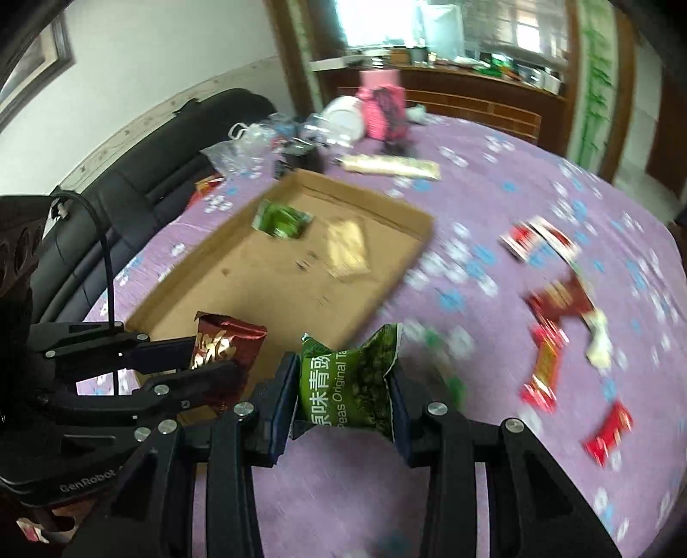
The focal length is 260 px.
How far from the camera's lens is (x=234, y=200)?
1.272 feet

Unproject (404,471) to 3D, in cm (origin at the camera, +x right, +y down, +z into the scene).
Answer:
(4.5, 12.5, 14.8)

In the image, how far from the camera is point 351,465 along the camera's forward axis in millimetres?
157

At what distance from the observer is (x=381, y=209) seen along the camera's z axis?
0.888 feet

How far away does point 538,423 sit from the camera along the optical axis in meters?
0.142

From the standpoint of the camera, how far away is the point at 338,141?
0.418 metres

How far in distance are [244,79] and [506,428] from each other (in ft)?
5.975

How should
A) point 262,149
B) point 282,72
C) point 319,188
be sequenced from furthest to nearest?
point 282,72 → point 262,149 → point 319,188

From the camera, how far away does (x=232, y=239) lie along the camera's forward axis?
29.1 centimetres

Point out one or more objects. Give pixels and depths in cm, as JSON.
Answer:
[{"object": "pink bag", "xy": [382, 107], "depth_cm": 33.4}, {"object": "green packet", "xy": [348, 382], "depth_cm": 9.7}, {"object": "flat cardboard tray", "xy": [241, 275], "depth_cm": 27.3}]

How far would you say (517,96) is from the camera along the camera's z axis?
2.001 ft

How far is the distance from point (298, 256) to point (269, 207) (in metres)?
0.068

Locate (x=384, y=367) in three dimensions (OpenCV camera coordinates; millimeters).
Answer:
(17, 30, 100)

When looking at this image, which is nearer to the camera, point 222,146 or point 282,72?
point 222,146

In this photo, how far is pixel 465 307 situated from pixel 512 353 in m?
0.060

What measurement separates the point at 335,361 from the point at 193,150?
1.286m

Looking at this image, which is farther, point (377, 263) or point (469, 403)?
point (377, 263)

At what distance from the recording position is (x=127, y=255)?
838 mm
